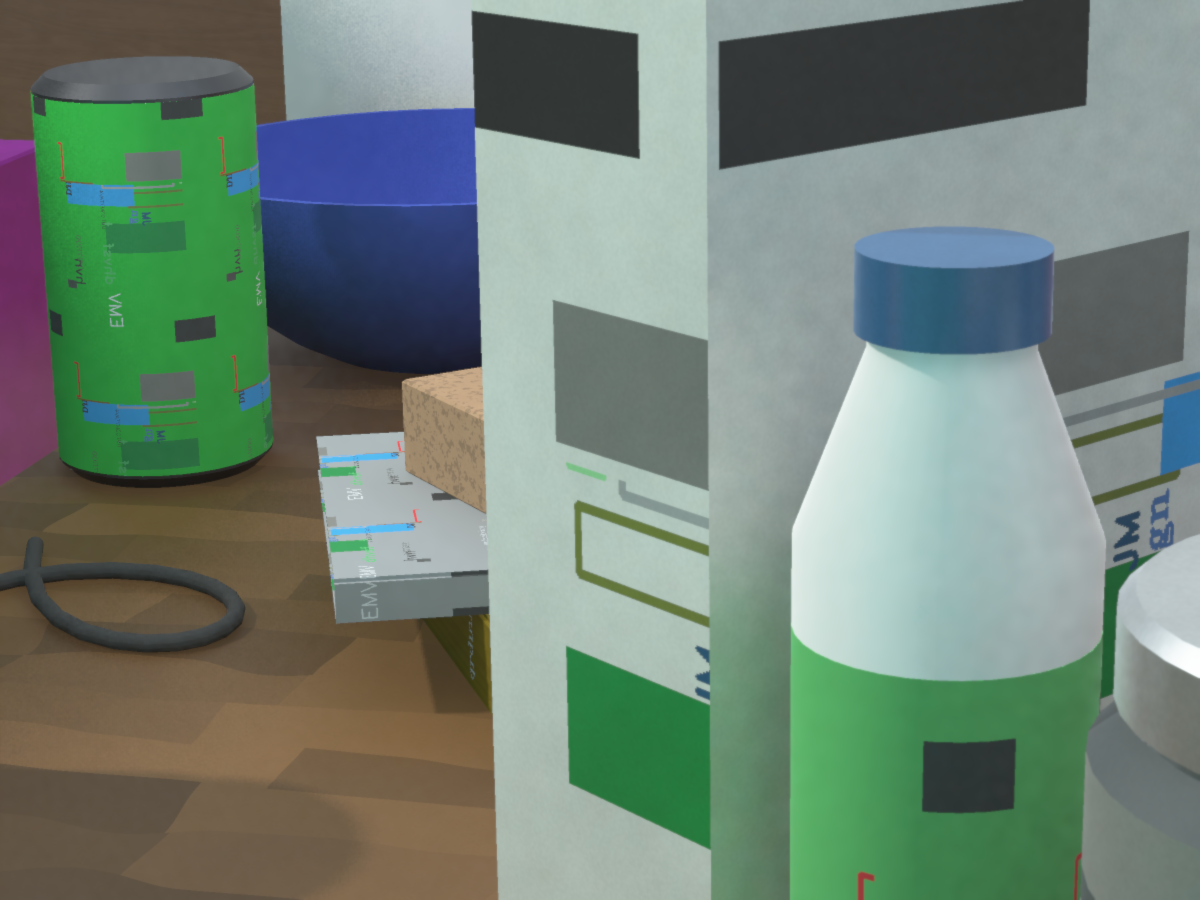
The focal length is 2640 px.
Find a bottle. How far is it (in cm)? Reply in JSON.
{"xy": [945, 592], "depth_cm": 38.9}
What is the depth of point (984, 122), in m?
0.453
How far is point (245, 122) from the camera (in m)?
0.785
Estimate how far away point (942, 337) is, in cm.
38.8
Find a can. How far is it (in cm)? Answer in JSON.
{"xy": [154, 268], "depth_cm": 77.5}
